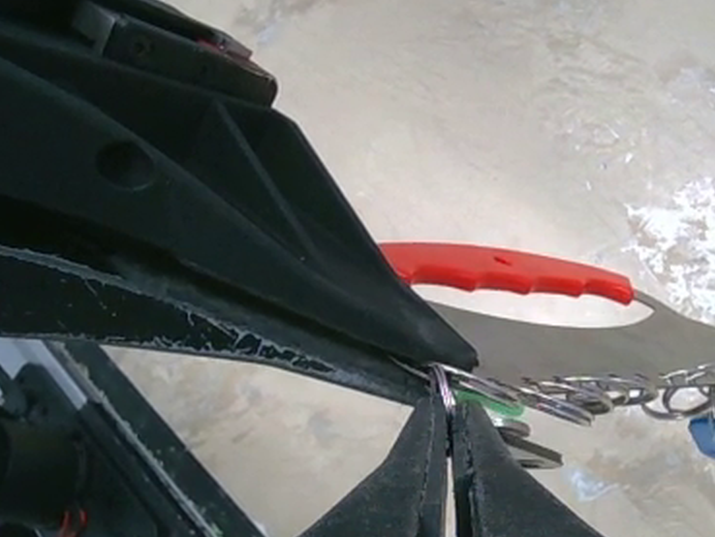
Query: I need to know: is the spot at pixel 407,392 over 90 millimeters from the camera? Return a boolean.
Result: True
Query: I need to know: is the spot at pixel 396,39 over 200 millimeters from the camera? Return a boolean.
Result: True
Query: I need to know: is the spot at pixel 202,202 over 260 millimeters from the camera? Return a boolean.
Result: False
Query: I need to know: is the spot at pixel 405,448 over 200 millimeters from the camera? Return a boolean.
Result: False
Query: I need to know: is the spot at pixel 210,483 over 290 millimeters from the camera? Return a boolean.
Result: True
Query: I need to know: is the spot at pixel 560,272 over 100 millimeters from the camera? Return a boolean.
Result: True
